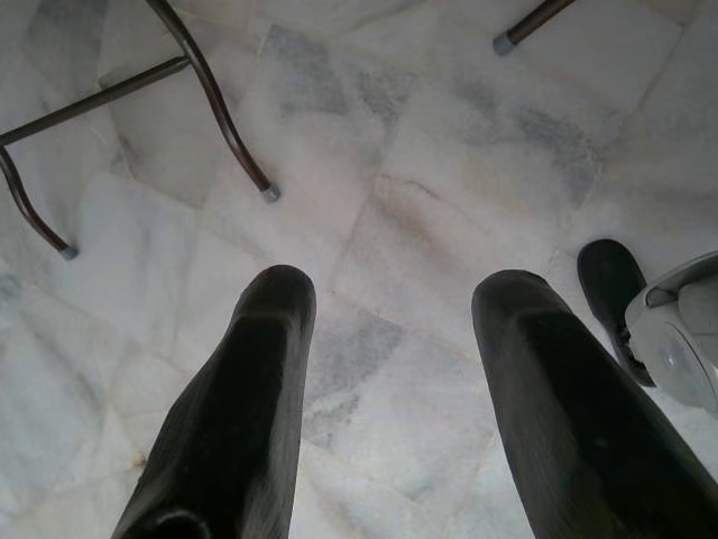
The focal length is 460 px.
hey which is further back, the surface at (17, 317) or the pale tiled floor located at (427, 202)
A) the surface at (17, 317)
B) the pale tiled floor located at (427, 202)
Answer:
A
